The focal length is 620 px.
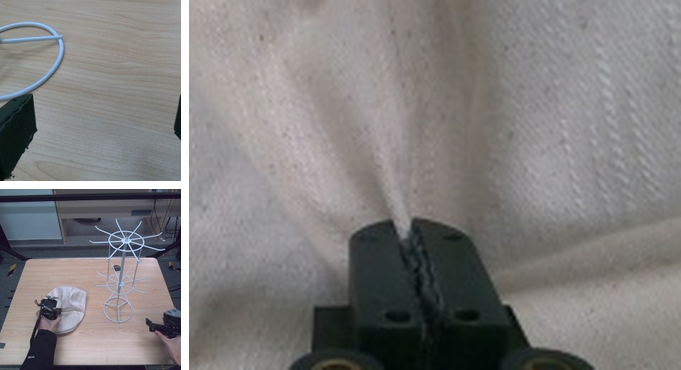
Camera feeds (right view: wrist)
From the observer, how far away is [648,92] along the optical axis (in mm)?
110

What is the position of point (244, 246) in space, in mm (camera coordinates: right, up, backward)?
(-32, -10, -99)

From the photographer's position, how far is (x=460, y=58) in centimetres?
11.4

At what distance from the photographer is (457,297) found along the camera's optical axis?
0.274 feet

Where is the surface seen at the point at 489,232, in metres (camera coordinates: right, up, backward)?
(0.009, -0.008, -0.110)

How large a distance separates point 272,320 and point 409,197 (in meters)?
0.032

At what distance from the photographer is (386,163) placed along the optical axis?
4.21 inches

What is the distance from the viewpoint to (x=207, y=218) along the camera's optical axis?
9.9 cm

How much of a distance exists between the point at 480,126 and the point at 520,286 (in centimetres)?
2.9

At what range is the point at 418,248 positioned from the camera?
0.096m

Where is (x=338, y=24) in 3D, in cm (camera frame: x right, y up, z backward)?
(-1.8, 2.9, -11.3)

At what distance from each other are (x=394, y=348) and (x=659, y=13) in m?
0.070

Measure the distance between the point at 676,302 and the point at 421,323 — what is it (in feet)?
0.187

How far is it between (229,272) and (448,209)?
0.130ft

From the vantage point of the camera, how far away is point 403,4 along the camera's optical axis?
11.4cm

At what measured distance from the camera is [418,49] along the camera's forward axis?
0.114 meters

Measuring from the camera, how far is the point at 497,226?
0.109 metres
